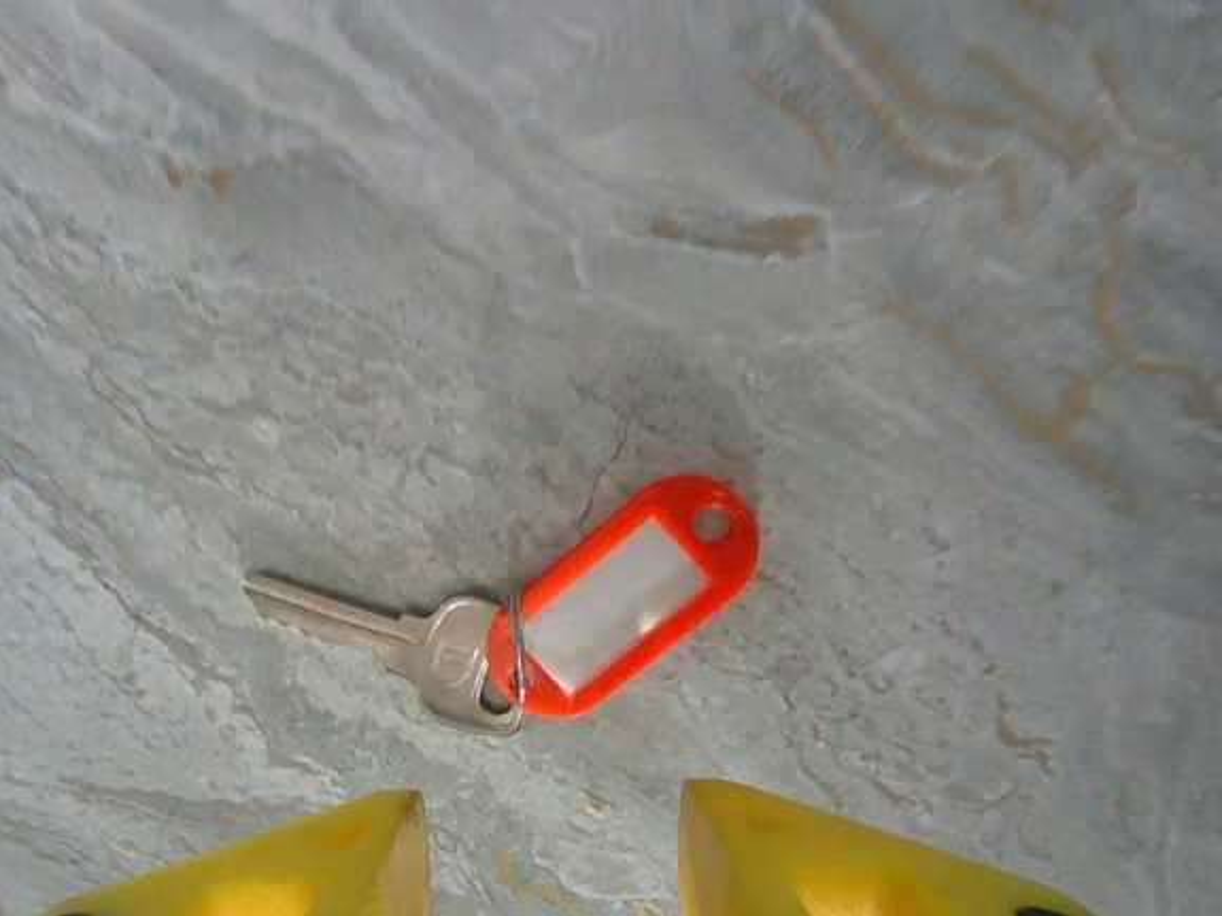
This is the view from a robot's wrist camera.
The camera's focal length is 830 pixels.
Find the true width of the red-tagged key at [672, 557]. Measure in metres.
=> approximately 0.022 m
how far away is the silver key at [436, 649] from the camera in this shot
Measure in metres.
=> approximately 0.140 m
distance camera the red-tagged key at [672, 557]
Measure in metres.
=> approximately 0.129 m
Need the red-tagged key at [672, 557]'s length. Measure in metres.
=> approximately 0.045 m
